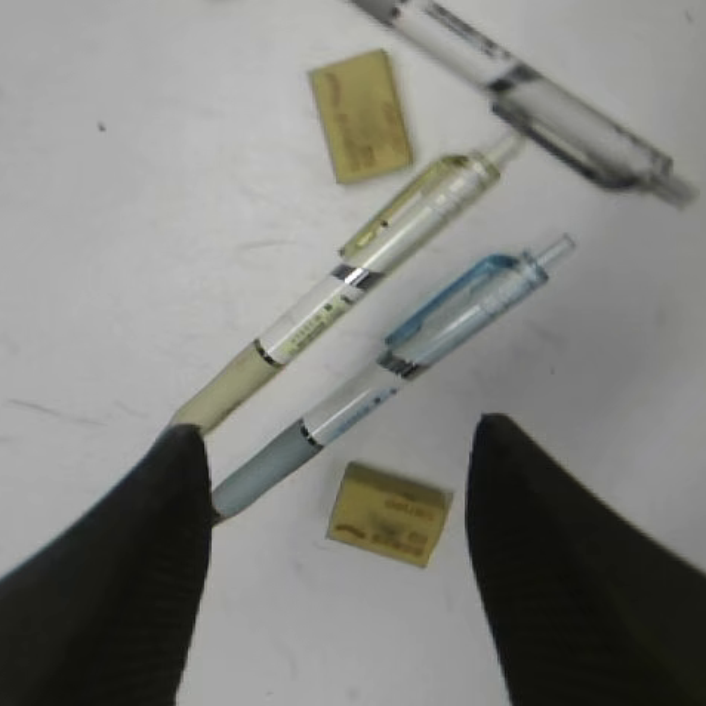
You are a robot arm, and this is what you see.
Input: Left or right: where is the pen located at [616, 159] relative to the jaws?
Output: Right.
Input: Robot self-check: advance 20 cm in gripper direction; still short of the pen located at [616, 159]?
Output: No.
